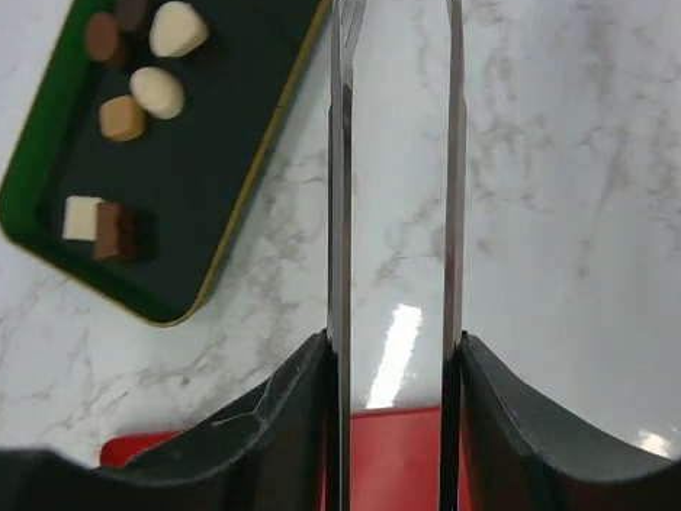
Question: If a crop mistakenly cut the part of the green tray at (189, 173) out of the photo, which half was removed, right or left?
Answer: left

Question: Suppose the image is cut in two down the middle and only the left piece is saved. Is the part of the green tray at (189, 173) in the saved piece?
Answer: yes

